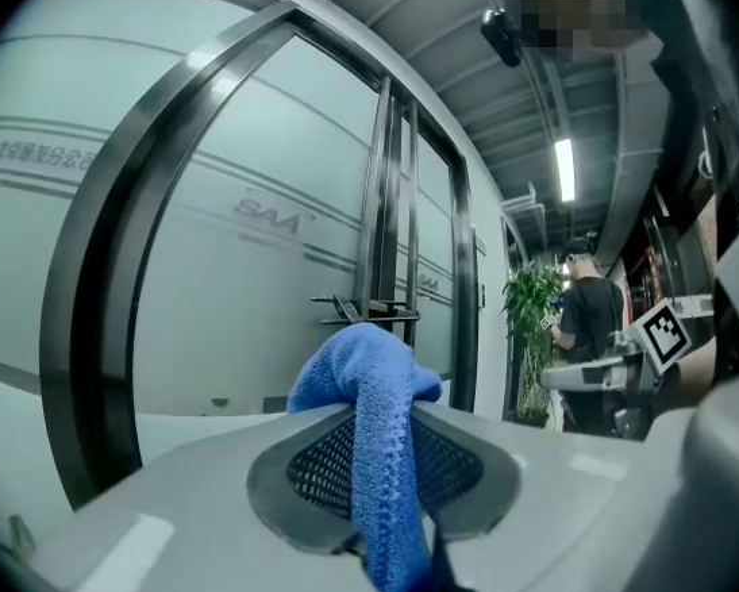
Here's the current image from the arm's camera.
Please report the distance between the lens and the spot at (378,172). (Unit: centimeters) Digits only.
72.5
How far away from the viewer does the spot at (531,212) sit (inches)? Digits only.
92.4
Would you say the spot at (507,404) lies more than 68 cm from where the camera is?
Yes.
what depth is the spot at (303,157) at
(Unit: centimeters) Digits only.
57.1
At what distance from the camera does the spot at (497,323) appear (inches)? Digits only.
58.6
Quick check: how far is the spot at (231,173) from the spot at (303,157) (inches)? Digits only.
9.1
